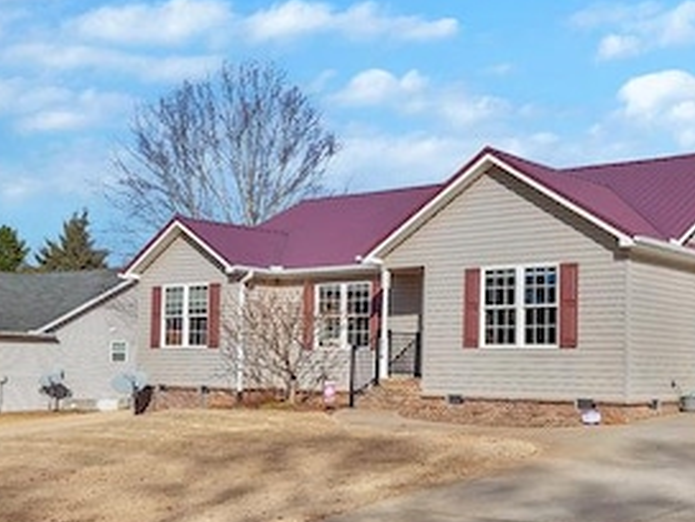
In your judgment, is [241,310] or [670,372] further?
[241,310]

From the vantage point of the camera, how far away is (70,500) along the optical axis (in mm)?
10952

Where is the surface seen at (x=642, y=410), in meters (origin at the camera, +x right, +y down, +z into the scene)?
(5.07, 2.57, 17.46)

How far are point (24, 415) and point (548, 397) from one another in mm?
20402

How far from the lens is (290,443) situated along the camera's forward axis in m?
14.6

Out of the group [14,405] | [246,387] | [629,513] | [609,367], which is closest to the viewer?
[629,513]

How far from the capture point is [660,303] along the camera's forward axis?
1803cm

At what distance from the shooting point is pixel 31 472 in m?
12.8

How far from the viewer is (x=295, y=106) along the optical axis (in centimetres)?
4389

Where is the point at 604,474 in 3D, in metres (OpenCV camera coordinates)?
(2.91, 2.43, 11.56)

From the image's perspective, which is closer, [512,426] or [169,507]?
[169,507]

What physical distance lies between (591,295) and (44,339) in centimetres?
2311

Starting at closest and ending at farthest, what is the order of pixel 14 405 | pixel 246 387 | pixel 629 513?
pixel 629 513, pixel 246 387, pixel 14 405

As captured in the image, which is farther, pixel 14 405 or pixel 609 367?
pixel 14 405

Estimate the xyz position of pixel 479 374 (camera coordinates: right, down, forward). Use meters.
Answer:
(2.42, 2.10, 19.17)

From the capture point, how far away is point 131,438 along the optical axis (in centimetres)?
1586

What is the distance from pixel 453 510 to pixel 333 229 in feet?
55.9

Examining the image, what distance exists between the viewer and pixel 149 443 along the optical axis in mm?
15196

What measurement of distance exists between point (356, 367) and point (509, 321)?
16.4 feet

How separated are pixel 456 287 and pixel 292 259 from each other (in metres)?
6.38

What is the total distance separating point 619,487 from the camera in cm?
1068

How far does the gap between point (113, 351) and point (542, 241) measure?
2186 cm

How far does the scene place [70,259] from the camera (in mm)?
62609
